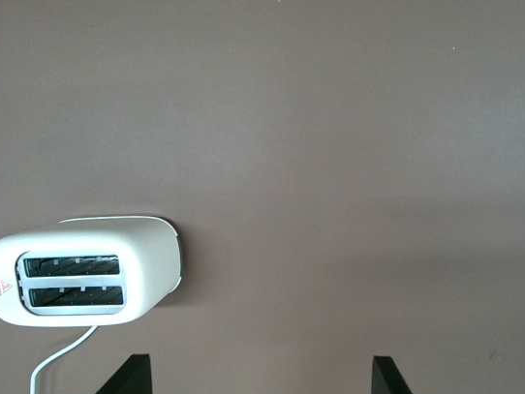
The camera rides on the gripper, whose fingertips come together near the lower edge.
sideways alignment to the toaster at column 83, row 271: Left 27.2 cm.
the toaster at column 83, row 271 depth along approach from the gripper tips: 35.7 cm.
